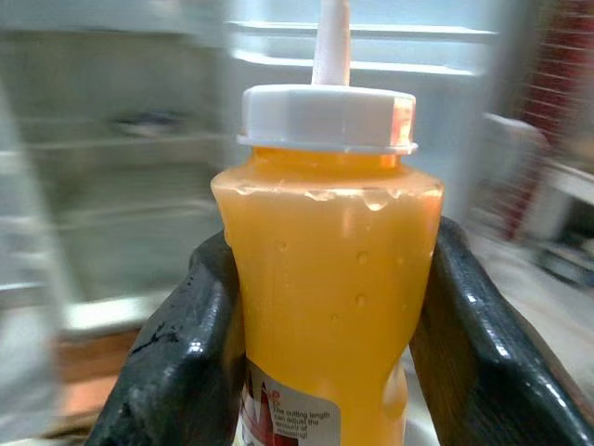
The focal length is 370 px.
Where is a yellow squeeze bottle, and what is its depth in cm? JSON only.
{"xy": [330, 222], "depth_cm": 6.1}
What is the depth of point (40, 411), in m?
0.954
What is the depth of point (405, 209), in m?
0.063
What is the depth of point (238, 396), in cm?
7.4
